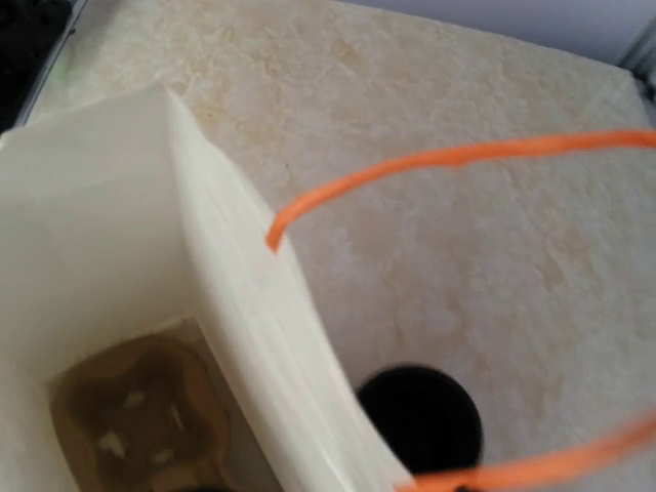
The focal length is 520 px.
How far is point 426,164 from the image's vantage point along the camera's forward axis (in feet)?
1.626

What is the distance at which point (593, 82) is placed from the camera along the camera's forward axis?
0.611m

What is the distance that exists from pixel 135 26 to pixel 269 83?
0.552 ft

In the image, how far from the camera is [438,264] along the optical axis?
45.1cm

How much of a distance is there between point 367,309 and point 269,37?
321 millimetres

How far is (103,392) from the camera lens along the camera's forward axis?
0.343 meters

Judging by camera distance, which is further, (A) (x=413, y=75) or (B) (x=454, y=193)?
(A) (x=413, y=75)

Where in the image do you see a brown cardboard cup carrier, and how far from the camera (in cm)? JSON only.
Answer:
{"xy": [134, 420], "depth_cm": 34.1}

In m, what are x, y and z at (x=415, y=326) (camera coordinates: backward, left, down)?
(-0.422, -0.076, 0.065)

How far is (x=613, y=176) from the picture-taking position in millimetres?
540

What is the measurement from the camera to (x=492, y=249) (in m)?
0.468

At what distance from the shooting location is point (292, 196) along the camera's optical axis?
46.0 centimetres

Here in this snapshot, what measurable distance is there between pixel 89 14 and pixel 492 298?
20.35 inches

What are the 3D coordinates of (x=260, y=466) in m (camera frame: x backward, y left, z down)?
(-0.352, 0.044, 0.156)

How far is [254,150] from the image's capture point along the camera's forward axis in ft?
1.558

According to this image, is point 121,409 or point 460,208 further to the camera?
point 460,208

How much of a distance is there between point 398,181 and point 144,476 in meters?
0.329

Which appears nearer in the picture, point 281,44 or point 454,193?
point 454,193
